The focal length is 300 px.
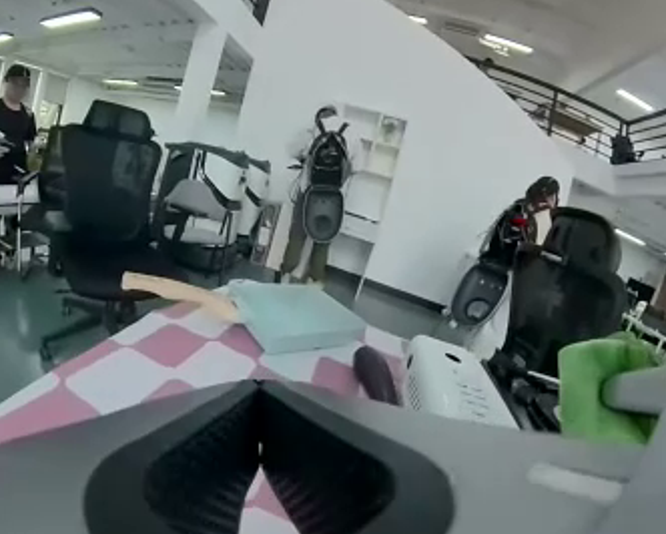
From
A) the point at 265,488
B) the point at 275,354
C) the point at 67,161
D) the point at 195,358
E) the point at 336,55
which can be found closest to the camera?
the point at 265,488

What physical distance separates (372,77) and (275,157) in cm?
140.0

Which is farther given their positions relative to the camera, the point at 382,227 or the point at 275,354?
the point at 382,227

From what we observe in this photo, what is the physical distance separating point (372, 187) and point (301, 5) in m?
2.42

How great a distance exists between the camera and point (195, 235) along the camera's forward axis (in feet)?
6.51

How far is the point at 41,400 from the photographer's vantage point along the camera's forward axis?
0.579ft

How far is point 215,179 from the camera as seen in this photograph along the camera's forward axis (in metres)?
2.21

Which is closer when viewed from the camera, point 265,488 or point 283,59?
point 265,488

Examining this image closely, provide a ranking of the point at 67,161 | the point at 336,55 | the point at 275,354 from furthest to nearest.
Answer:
the point at 336,55 → the point at 67,161 → the point at 275,354

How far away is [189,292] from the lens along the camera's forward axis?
36.2 centimetres

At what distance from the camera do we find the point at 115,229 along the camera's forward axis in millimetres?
1184

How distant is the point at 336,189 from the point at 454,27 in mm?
6011

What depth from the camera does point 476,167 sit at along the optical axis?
306.3 centimetres

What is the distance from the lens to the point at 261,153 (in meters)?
3.27

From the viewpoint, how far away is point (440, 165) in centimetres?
308.4

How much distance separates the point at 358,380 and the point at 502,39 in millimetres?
7715

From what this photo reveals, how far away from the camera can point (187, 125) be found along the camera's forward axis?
246.8 centimetres

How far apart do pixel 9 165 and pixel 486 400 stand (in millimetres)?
2404

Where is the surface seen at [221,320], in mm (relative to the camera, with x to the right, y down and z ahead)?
(-164, 83, 431)

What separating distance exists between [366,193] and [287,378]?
301.8 cm

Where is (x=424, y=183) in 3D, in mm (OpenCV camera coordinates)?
(976, -853, 3135)

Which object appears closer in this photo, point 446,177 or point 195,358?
point 195,358

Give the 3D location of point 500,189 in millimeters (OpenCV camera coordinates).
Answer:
(1809, -778, 3096)
